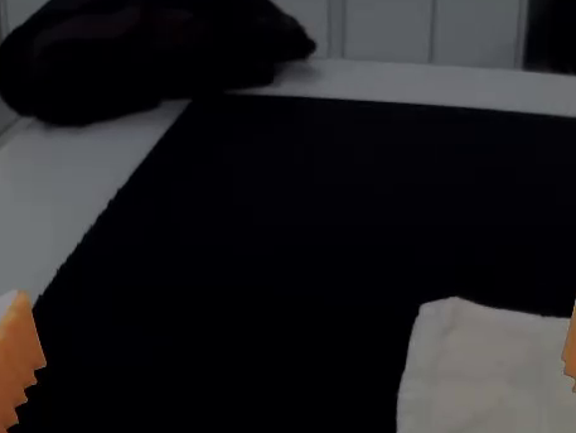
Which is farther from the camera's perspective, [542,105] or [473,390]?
[542,105]

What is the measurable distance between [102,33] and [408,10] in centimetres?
279.7

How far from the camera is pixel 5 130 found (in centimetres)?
291.0

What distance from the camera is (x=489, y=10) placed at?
324.6cm

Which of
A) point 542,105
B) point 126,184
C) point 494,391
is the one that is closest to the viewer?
point 494,391

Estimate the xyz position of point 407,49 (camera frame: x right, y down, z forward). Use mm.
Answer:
(608, -847, 3429)

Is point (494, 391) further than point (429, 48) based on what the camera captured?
No

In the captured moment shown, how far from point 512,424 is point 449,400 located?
0.138ft

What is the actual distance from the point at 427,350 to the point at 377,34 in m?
3.166

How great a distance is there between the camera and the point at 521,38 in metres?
3.285

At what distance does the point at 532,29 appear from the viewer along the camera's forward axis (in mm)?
3700

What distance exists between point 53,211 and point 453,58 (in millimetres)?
3080

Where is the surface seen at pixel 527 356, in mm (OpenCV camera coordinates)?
(155, 92, 420)

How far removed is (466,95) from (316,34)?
8.564 feet

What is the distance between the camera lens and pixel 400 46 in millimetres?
3425

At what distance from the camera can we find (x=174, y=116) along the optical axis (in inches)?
34.09

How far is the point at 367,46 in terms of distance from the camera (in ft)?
11.330

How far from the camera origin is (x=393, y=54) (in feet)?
11.333

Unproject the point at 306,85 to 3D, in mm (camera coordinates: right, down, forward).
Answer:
(27, -187, 985)

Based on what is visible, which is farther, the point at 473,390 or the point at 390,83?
the point at 390,83

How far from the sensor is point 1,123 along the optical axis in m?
3.005

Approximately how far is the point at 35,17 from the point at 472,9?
280.7cm

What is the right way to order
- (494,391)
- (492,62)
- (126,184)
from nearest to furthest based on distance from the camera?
(494,391), (126,184), (492,62)
